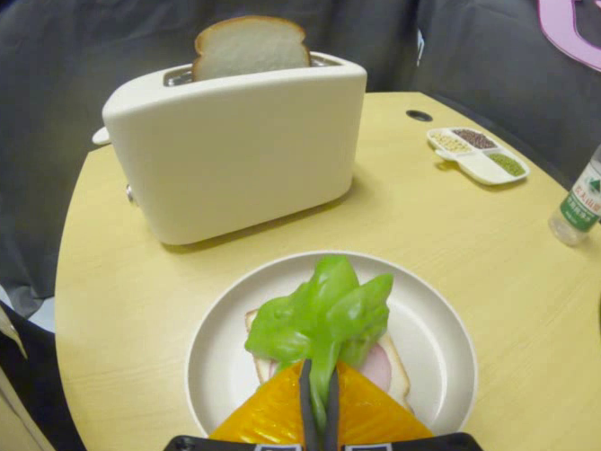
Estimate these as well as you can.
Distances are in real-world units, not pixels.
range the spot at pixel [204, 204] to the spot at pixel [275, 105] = 10.8cm
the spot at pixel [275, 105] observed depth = 19.1cm
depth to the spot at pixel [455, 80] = 58.8cm
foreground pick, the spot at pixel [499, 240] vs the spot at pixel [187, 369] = the spot at pixel [187, 369]
